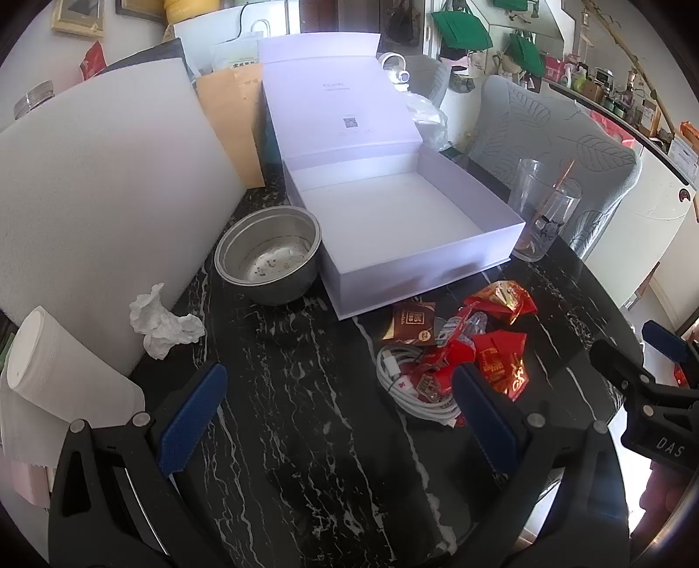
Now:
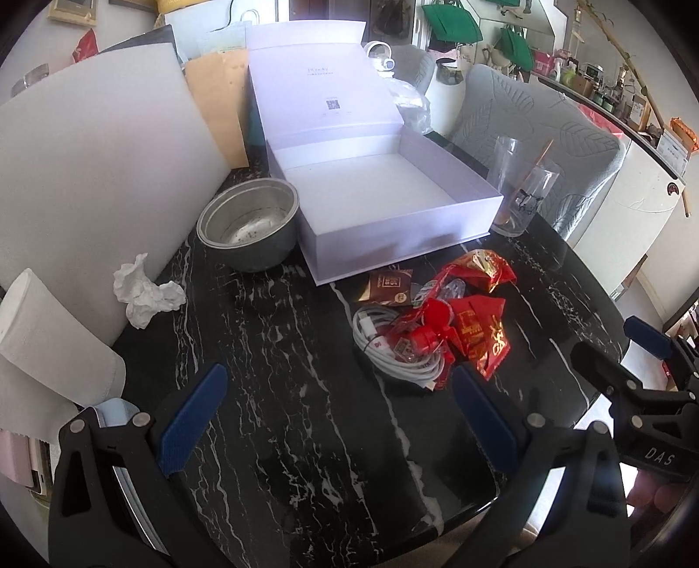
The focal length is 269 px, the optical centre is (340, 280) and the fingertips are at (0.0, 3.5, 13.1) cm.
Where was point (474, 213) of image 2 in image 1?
[497, 242]
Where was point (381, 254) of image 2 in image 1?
[405, 287]
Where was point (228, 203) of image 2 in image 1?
[246, 231]
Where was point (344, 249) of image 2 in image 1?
[368, 284]
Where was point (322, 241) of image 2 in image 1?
[346, 279]
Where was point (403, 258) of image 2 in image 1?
[426, 290]
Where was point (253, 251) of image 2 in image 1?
[275, 286]
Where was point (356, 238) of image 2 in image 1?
[380, 274]
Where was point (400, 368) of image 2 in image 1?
[424, 409]
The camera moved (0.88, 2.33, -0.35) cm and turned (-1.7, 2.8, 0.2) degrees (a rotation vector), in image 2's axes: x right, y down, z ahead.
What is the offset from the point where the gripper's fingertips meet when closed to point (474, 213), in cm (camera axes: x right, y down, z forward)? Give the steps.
Same point in image 1: (497, 242)
Lens distortion: too large to triangulate
Estimated depth ≈ 25.2 cm
Right of the camera ≈ 14.2 cm
Down from the camera ≈ -7.1 cm
From the fingertips = (right, down, depth) - fingertips = (14.2, -7.1, 25.2) - (0.0, 3.5, 13.1) = (14.2, -10.6, 12.1) cm
Between the fingers? no
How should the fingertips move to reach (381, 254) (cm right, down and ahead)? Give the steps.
Same point in image 1: (405, 287)
Lens distortion: small
Without the rotation = (405, 287) rotated by (1.7, -2.8, -0.2) degrees = (391, 279)
Shift in y = 279 - 254 = 25 px
Pixels from centre = 279 - 280 = -1 px
Depth = (focal length × move down - pixels from centre × move ahead) / shift = (269 × 2.33 - (-1) × (-0.35)) / 25 = (626.77 - 0.35) / 25 = 626.42 / 25 = 25.1 cm
Right of the camera = (x - centre x) × depth / focal length = (381 - 340) × 25.1 / 269 = 3.8 cm
Down from the camera = (y - centre y) × depth / focal length = (254 - 280) × 25.1 / 269 = -2.4 cm
From the fingertips = (right, down, depth) - fingertips = (3.8, -2.4, 25.1) - (0.0, 3.5, 13.1) = (3.8, -5.9, 12.0) cm
Between the fingers? no
